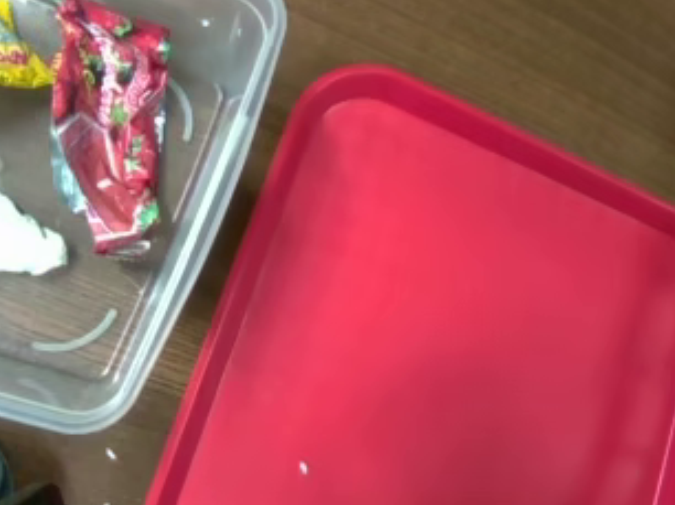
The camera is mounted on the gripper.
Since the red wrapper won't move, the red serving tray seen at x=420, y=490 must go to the left in the image to meet it.
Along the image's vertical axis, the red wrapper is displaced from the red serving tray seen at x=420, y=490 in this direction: up.
